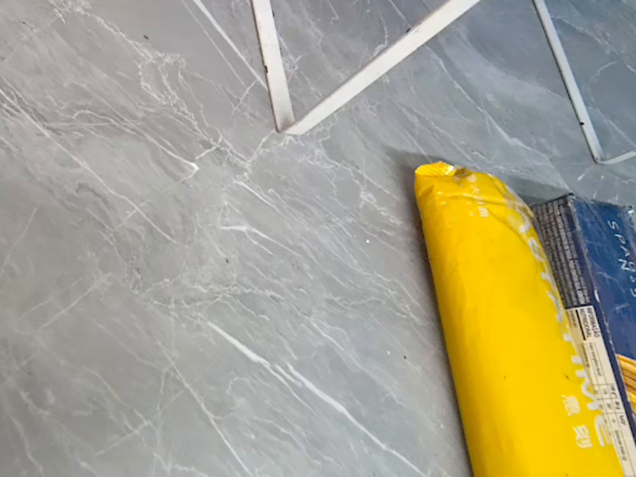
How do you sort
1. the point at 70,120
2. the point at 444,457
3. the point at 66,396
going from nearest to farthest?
the point at 66,396 → the point at 70,120 → the point at 444,457

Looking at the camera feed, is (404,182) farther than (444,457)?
Yes

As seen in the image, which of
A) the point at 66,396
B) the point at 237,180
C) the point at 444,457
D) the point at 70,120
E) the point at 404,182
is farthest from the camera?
the point at 404,182

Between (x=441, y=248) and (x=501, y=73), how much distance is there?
0.185m

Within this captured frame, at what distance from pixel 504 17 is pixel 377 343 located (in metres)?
0.293

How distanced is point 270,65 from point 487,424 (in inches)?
7.50

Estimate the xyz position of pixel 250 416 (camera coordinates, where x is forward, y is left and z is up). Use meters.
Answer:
(0.220, 0.029, -0.067)

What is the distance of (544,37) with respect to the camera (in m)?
0.481

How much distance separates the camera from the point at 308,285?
25.6cm

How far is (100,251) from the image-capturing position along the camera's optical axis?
197 mm

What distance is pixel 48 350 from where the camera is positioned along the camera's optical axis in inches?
6.88

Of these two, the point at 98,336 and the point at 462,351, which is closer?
the point at 98,336

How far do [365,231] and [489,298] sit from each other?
0.063 metres

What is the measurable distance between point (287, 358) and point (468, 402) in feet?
0.314

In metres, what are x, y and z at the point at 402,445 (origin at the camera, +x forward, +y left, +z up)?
(0.264, -0.033, -0.086)

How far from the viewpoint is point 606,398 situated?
1.066 feet

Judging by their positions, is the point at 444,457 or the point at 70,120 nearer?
the point at 70,120

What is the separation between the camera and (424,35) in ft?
0.710

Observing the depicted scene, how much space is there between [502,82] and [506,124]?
0.034 metres

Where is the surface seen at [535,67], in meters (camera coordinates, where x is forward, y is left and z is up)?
(0.457, -0.153, 0.122)

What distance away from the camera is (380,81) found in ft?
1.105

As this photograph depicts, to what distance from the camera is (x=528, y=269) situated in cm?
31.0

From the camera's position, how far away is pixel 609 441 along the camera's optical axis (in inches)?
11.91
